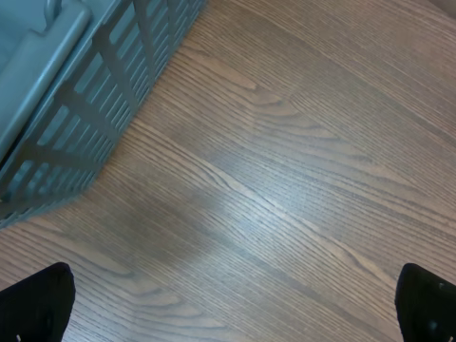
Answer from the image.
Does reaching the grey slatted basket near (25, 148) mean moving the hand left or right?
Left
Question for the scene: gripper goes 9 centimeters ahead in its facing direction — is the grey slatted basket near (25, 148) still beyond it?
No
